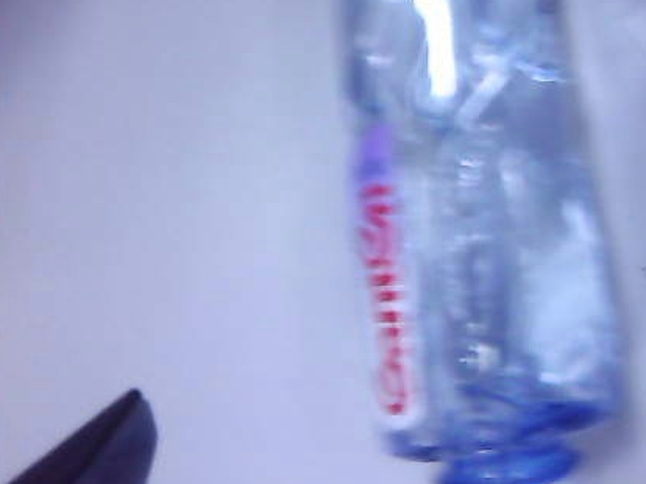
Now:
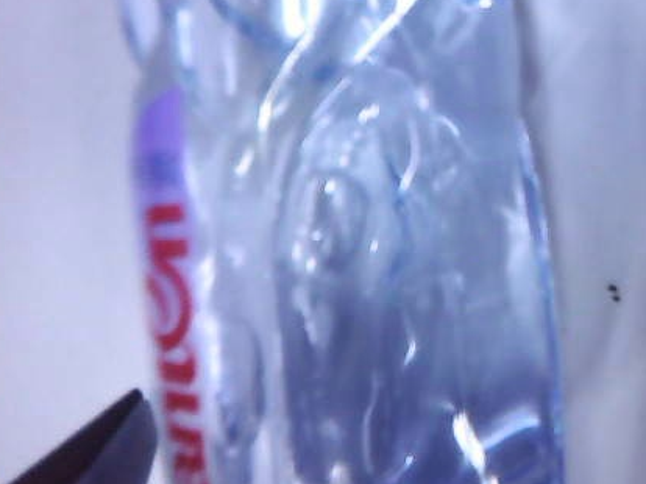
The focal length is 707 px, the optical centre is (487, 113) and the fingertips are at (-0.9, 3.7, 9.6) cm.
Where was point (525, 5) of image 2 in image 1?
[580, 84]
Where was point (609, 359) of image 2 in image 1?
out of view
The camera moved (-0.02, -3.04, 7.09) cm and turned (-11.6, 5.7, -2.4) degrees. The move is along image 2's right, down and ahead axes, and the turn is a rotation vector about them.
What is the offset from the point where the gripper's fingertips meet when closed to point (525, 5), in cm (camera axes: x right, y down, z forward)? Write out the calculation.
Same point in image 1: (580, 84)
Lens distortion: small
Corrected for the turn = (580, 84) rotated by (11.6, -5.7, 2.4) degrees = (515, -59)
Disparity in y = -59 − 5 = -64 px
Pixels from centre = -59 − 113 = -172 px
Depth = (focal length × move down − pixels from centre × move ahead) / disparity = (707 × (-3.04) − (-172) × 7.09) / (-64) = (-2149.28 − (-1219.48)) / (-64) = -929.8 / (-64) = 14.5 cm
Right of the camera = (x − centre x) × depth / focal length = (525 − 487) × 14.5 / 707 = 0.8 cm
Down from the camera = (y − centre y) × depth / focal length = (5 − 113) × 14.5 / 707 = -2.2 cm
From the fingertips = (right, down, depth) − fingertips = (0.8, -2.2, 14.5) − (-0.9, 3.7, 9.6) = (1.7, -5.9, 4.9) cm
Between the fingers? no
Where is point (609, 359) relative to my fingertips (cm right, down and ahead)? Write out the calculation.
Same point in image 1: out of view, so can't triangulate
Depth by eye ≈ 13.6 cm
Right of the camera = (x − centre x) × depth / focal length = (609 − 487) × 13.6 / 707 = 2.3 cm
Down from the camera = (y − centre y) × depth / focal length = (359 − 113) × 13.6 / 707 = 4.7 cm
From the fingertips = (right, down, depth) − fingertips = (2.3, 4.7, 13.6) − (-0.9, 3.7, 9.6) = (3.2, 1.0, 4.0) cm
Between the fingers? no
